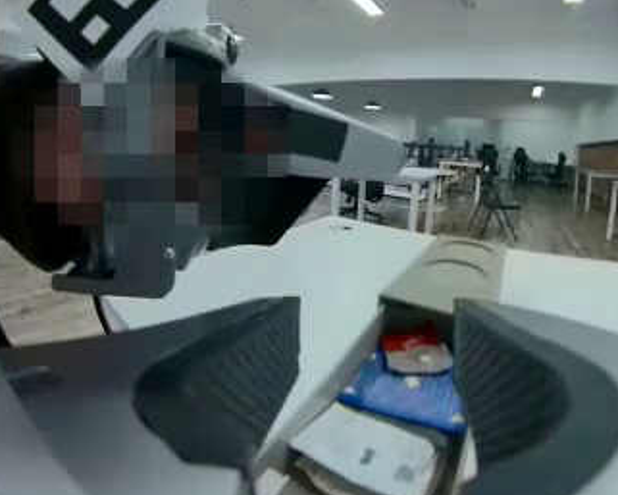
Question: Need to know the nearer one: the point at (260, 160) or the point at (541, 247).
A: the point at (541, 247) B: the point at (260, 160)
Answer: B

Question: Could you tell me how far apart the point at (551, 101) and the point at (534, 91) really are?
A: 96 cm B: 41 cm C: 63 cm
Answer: B

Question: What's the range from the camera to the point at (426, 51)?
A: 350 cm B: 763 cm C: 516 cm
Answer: A

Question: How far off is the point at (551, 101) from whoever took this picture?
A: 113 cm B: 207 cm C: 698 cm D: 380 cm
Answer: D

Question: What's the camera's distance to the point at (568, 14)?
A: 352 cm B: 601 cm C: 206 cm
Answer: C

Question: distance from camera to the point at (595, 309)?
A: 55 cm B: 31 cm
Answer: B

